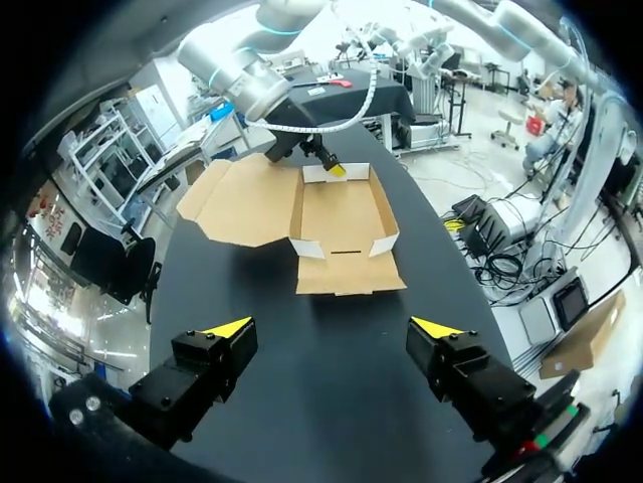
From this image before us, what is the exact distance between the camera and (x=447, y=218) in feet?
3.92

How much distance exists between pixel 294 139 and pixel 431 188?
4.519ft

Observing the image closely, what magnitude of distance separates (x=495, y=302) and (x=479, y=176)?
45.12 inches

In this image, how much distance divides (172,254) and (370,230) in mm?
549

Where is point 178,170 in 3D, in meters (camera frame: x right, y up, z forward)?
(-1.064, 0.548, 1.116)

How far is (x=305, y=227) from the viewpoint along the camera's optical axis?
355 millimetres

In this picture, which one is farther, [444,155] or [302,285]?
[444,155]

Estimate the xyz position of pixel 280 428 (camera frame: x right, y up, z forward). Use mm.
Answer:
(-74, -263, 221)

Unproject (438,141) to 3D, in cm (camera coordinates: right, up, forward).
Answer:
(96.5, 96.7, 154.4)

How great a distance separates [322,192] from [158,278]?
181.4 centimetres

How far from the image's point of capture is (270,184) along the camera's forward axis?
0.34m

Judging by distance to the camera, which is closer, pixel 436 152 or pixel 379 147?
pixel 379 147

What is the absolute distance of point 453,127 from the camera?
177.8cm

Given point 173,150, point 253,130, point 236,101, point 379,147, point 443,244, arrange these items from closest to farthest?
point 236,101
point 443,244
point 379,147
point 173,150
point 253,130

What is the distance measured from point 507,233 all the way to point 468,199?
1.596ft

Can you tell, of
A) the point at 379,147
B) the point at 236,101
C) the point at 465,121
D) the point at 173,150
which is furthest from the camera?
the point at 465,121

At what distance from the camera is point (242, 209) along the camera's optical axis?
284 mm

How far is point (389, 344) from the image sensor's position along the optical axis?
0.27 metres

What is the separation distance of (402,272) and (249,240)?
9.21 inches

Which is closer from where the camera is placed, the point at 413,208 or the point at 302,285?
the point at 302,285

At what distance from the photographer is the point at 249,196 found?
305mm

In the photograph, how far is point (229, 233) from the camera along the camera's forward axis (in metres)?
0.25

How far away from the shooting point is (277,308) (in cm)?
33.5
